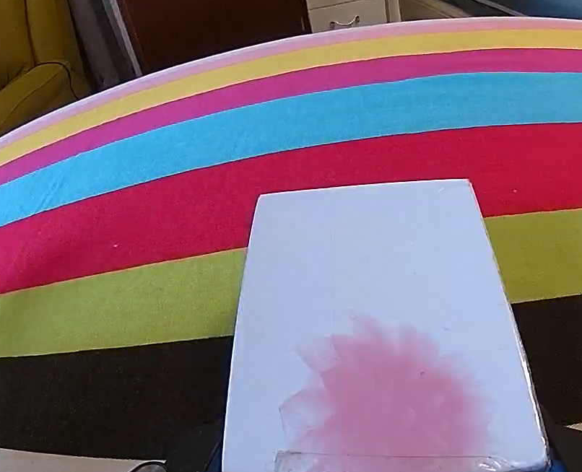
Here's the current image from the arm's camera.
> depth of pixel (177, 232)
Around 8.0 inches
> Say which is more distant from the camera: pixel (461, 335) or pixel (97, 64).
Pixel (97, 64)
> the depth at pixel (211, 250)?
Around 7.4 inches
> Report the point-to-point distance between pixel (177, 232) and pixel (461, 335).
Around 5.8 inches
> does pixel (143, 130) sit closer to the lens than pixel (272, 447) does
No
> Range to pixel (218, 429)?
Around 3.5 inches
